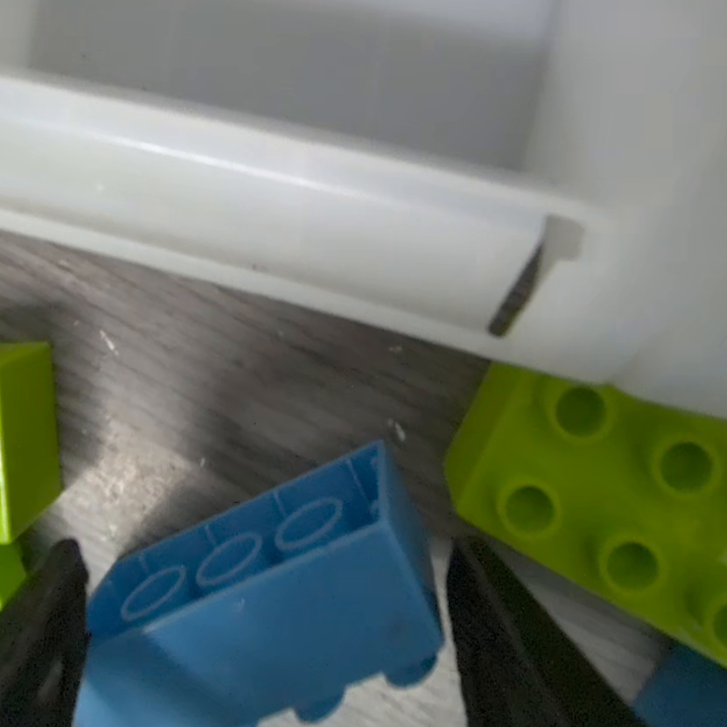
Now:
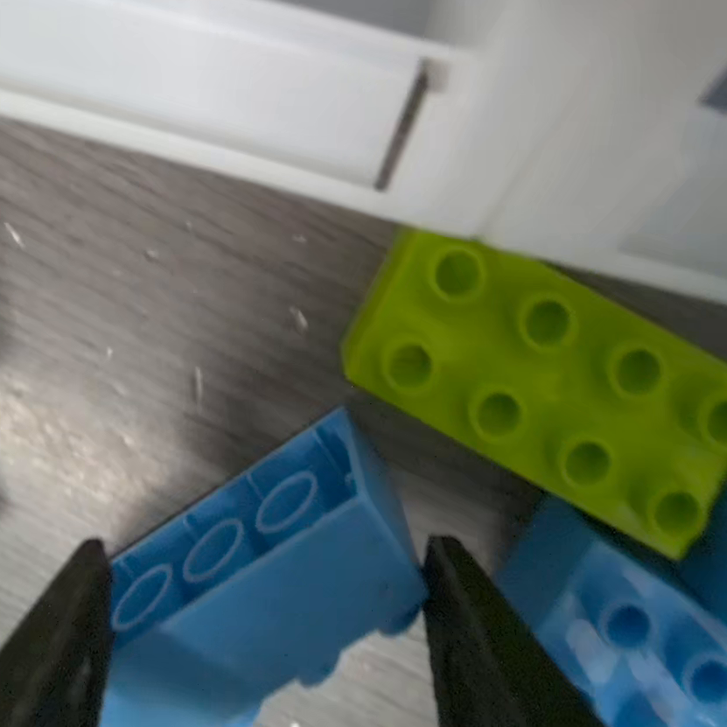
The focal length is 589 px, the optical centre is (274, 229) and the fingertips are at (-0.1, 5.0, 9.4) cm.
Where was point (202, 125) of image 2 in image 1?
[303, 269]
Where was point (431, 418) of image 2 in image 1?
[556, 565]
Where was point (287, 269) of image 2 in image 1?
[383, 379]
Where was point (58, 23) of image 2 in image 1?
[168, 179]
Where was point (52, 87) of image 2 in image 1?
[159, 233]
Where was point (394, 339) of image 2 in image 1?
[510, 479]
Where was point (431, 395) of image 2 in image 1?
[555, 542]
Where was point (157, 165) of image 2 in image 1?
[254, 296]
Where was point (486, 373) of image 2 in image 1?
[617, 520]
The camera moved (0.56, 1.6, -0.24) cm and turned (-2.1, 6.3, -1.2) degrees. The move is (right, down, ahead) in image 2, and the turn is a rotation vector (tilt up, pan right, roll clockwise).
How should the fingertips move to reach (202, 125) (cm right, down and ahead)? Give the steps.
Match in image 1: (303, 269)
Lens distortion: small
Corrected for the turn = (303, 269) rotated by (2.1, -6.3, 1.2) degrees = (238, 247)
Parallax in y = 247 - 125 = 122 px
Pixels from centre = 247 - 229 = 18 px
Depth = (focal length · move down - pixels from centre · move ahead) / parallax = (589 · 1.6 - 18 · (-0.24)) / 122 = (942.4 - (-4.32)) / 122 = 946.72 / 122 = 7.8 cm
Right of the camera = (x - centre x) · depth / focal length = (202 - 274) · 7.8 / 589 = -1.0 cm
Down from the camera = (y - centre y) · depth / focal length = (125 - 229) · 7.8 / 589 = -1.4 cm
From the fingertips = (right, down, depth) - fingertips = (-1.0, -1.4, 7.8) - (-0.1, 5.0, 9.4) = (-0.9, -6.4, -1.6) cm
Between the fingers? no
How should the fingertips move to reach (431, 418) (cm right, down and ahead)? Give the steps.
Match in image 1: (556, 565)
Lens distortion: small
Corrected for the turn = (556, 565) rotated by (2.1, -6.3, 1.2) degrees = (469, 528)
Parallax in y = 528 - 418 = 110 px
Pixels from centre = 528 - 229 = 299 px
Depth = (focal length · move down - pixels from centre · move ahead) / parallax = (589 · 1.6 - 299 · (-0.24)) / 110 = (942.4 - (-71.76)) / 110 = 1014.16 / 110 = 9.2 cm
Right of the camera ≈ 2.5 cm
Down from the camera ≈ 2.8 cm
From the fingertips = (right, down, depth) - fingertips = (2.5, 2.8, 9.2) - (-0.1, 5.0, 9.4) = (2.6, -2.2, -0.2) cm
Between the fingers? no
